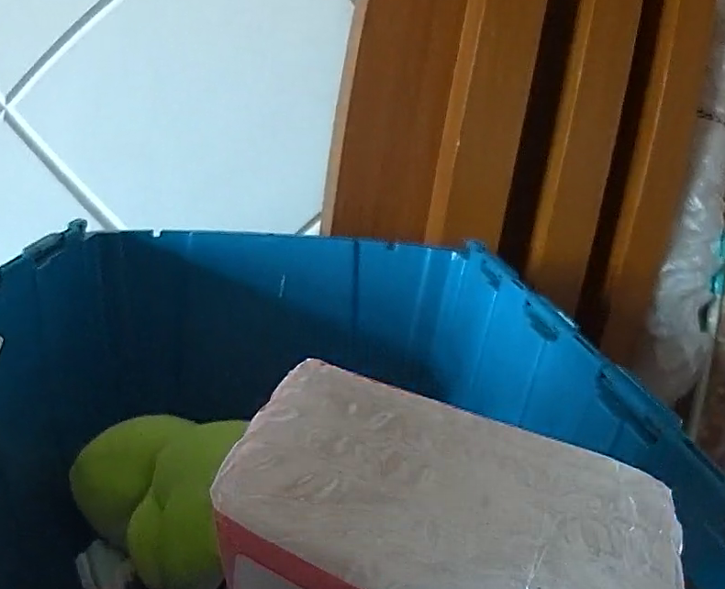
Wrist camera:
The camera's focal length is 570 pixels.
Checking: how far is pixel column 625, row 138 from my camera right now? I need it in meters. 0.700
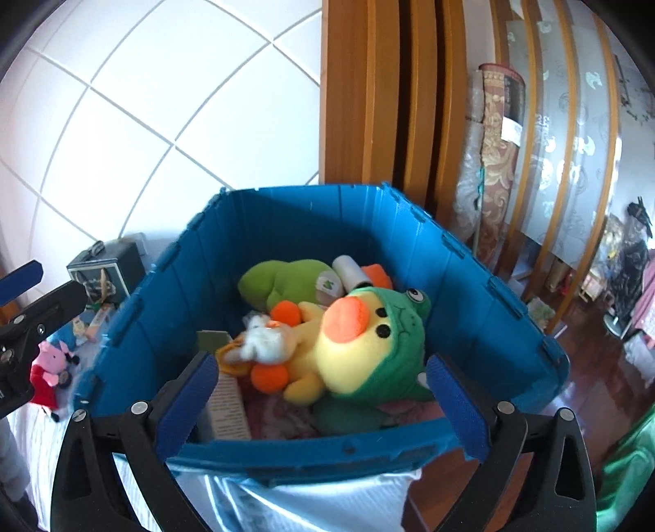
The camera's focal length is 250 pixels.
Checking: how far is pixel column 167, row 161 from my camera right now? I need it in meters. 0.575
